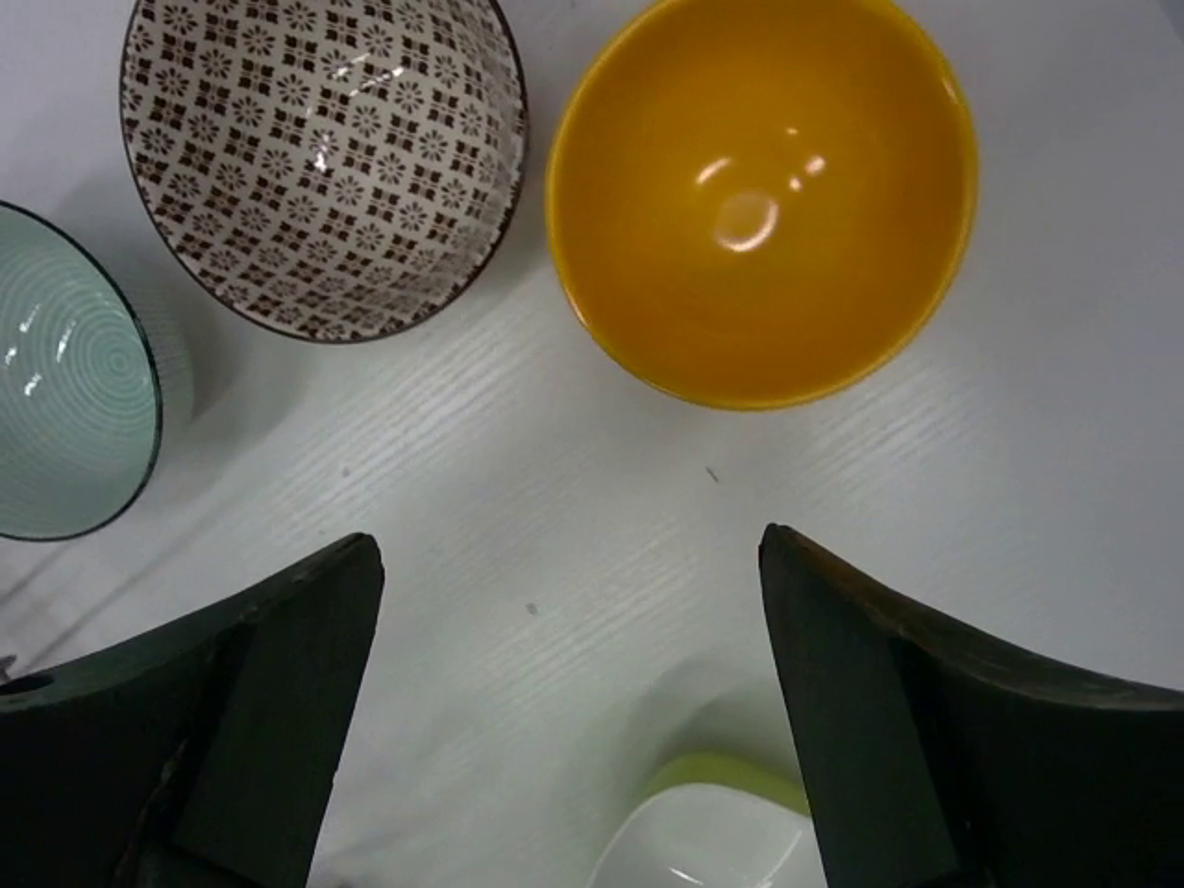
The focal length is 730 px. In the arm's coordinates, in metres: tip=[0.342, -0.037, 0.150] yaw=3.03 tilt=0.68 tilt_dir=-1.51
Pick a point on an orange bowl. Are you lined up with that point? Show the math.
Orange bowl: at (761, 195)
Spot straight below the gripper: (629, 430)
Offset right in the image ≈ 0.043 m
Offset up in the image ≈ 0.079 m
Image right, in the arm's axes = (cos(yaw), sin(yaw)) = (cos(3.03), sin(3.03)) = (-0.994, 0.111)
Image up, in the arm's axes = (-sin(yaw), cos(yaw)) = (-0.111, -0.994)
Move = offset right · image right + offset up · image up = 0.043 · (-0.994, 0.111) + 0.079 · (-0.111, -0.994) = (-0.052, -0.074) m
New position = tip + move = (0.342, -0.037) + (-0.052, -0.074) = (0.290, -0.111) m
Length of the move = √((-0.052)² + (-0.074)²) = 0.090 m
Lined up (within 0.02 m)? 0.090 ≥ 0.02, so no
